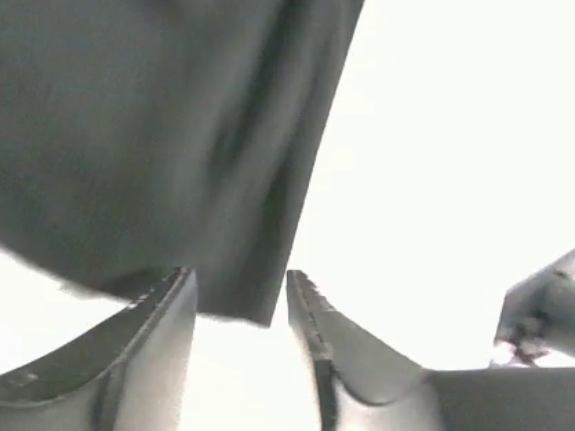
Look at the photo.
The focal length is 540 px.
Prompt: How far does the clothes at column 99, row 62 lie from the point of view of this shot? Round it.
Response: about 6in

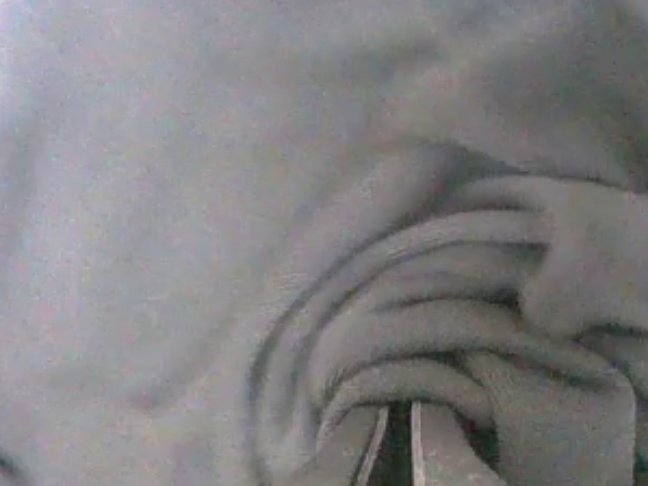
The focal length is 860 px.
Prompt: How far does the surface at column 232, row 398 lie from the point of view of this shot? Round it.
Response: about 7in

